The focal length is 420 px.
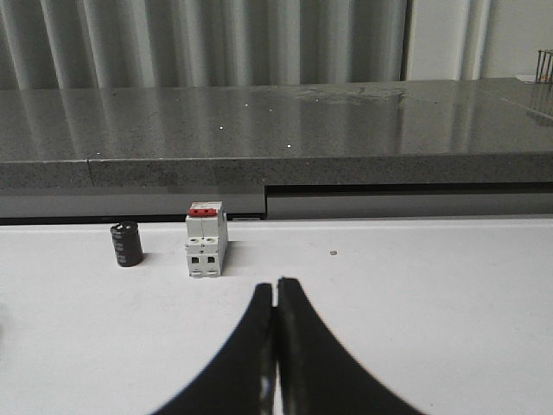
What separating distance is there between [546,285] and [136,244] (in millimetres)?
452

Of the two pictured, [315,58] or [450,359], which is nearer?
[450,359]

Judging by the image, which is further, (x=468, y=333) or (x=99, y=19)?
(x=99, y=19)

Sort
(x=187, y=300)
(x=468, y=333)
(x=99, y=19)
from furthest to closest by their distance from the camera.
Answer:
(x=99, y=19)
(x=187, y=300)
(x=468, y=333)

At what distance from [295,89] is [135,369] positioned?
2.572 feet

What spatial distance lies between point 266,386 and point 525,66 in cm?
122.3

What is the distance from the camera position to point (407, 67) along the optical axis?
1063 millimetres

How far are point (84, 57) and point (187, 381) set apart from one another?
3.211 feet

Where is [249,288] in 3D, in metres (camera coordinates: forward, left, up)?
(0.459, 0.026, -0.098)

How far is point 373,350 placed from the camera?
368 mm

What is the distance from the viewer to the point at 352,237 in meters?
0.553

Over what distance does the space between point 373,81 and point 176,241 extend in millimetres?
737

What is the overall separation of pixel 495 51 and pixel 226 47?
2.151 feet

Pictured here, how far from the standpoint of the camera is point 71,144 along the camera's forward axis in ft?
2.036

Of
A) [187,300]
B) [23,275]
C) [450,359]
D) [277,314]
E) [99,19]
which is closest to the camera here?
[277,314]

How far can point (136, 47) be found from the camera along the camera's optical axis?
1061 mm

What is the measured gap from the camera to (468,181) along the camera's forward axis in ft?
1.849

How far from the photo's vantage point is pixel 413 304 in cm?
42.4

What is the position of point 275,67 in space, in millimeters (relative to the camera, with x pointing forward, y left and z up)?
(1071, -4, 325)

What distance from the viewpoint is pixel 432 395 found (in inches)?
12.84

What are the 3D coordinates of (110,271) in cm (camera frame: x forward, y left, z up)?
(49.8, 19.0, -8.7)

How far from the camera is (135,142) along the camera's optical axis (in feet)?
2.063

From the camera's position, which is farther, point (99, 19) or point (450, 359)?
point (99, 19)
